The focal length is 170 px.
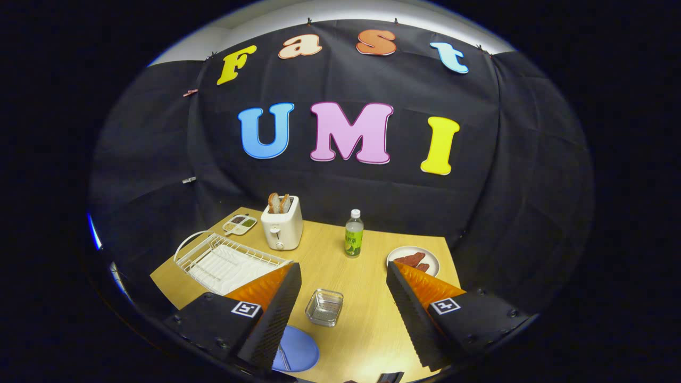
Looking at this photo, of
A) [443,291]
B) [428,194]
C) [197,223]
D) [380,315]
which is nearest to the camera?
[443,291]

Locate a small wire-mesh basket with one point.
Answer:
(324, 306)

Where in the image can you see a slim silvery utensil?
(284, 358)

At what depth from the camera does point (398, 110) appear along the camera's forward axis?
621 mm

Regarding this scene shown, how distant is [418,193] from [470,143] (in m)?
0.393

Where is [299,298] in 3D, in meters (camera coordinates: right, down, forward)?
(-0.134, 0.335, 0.417)

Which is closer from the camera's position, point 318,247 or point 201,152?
point 318,247

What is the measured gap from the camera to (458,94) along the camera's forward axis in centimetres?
52.9

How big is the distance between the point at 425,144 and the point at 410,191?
0.255 metres

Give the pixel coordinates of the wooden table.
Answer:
(366, 330)

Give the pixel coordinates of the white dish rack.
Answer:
(228, 260)

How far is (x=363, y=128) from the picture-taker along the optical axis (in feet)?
2.211

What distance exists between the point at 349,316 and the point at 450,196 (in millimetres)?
744

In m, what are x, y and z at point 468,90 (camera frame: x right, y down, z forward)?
(0.589, -0.594, 0.502)

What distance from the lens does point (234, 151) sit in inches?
31.14

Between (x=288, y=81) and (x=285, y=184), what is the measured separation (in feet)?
1.962

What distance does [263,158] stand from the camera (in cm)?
78.6

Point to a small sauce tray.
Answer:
(240, 224)

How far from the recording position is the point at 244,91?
63.3 cm

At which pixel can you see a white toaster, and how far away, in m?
(282, 228), 0.563 m

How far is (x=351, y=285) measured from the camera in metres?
0.472

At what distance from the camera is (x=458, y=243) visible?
2.894 ft

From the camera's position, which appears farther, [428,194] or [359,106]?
[428,194]
